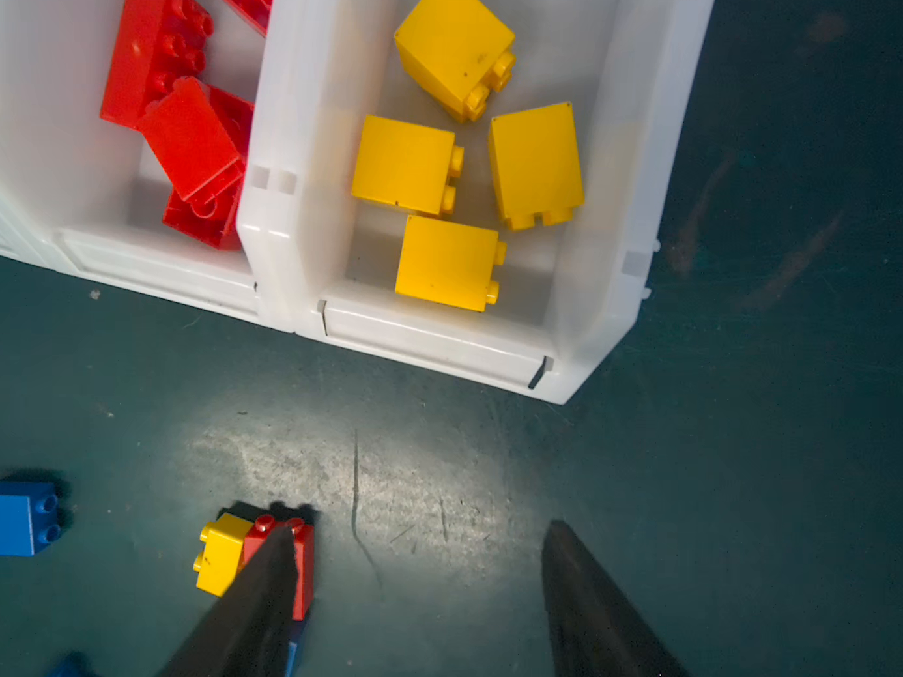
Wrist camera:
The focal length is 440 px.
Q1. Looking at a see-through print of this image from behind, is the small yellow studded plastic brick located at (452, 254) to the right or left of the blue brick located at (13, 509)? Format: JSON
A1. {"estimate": "left"}

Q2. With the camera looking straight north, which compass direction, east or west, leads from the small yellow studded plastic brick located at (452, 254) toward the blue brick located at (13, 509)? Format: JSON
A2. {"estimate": "west"}

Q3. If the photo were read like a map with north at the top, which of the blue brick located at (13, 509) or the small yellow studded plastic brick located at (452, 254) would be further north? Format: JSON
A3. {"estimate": "the small yellow studded plastic brick"}

